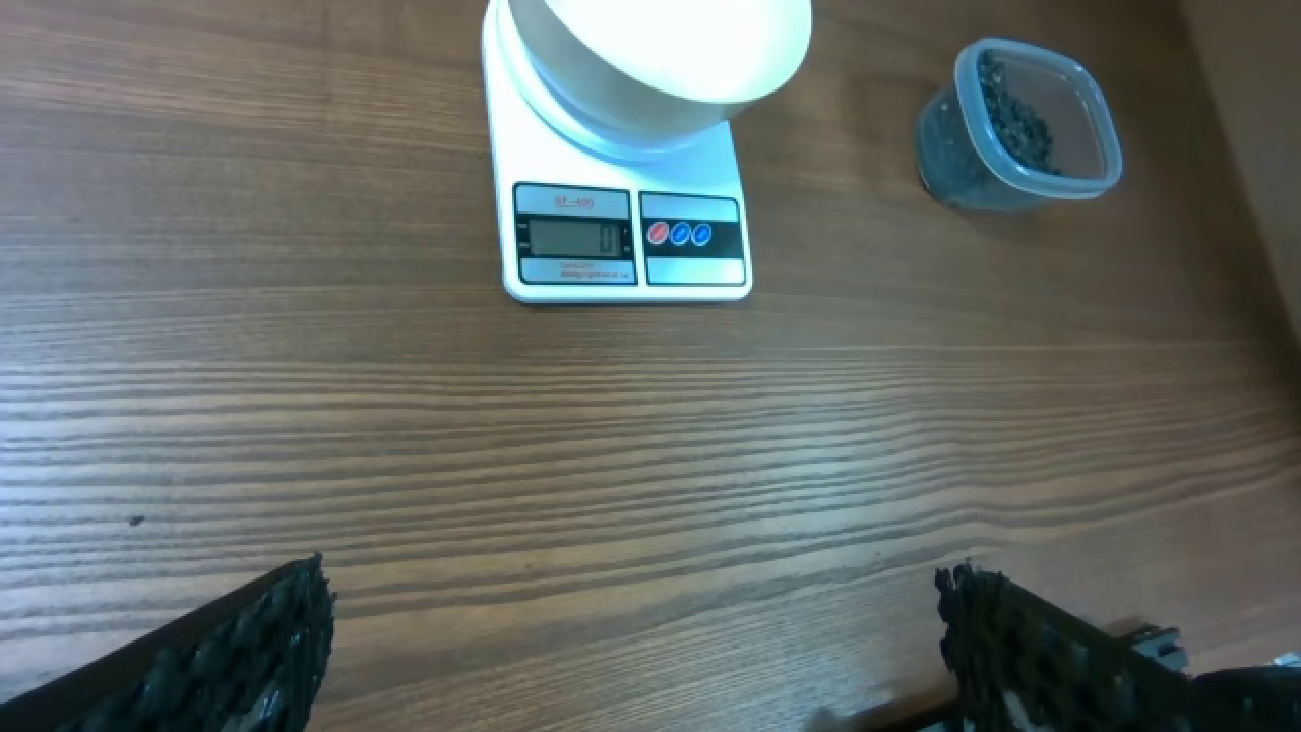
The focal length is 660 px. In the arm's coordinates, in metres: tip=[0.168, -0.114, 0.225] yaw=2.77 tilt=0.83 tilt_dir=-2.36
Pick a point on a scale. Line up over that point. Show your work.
Scale: at (621, 234)
Where the gripper would land: (440, 569)
Error right in the image ≈ 0.078 m
Error up in the image ≈ 0.180 m
Image right, in the arm's axes = (cos(yaw), sin(yaw)) = (cos(2.77), sin(2.77)) = (-0.932, 0.363)
Image up, in the arm's axes = (-sin(yaw), cos(yaw)) = (-0.363, -0.932)
Move = error right × image right + error up × image up = 0.078 × (-0.932, 0.363) + 0.180 × (-0.363, -0.932) = (-0.138, -0.139) m
New position = tip + move = (0.168, -0.114) + (-0.138, -0.139) = (0.030, -0.253) m
Length of the move = √((-0.138)² + (-0.139)²) = 0.196 m
Lined up to begin with (within 0.02 m)? 0.196 ≥ 0.02, so no
